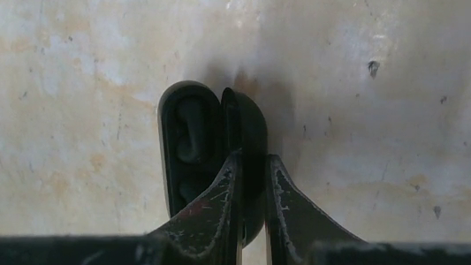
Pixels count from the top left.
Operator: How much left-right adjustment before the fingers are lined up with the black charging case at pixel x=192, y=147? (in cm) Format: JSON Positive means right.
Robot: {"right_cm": -2.4}
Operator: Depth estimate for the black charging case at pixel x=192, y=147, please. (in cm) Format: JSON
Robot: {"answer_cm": 14.4}
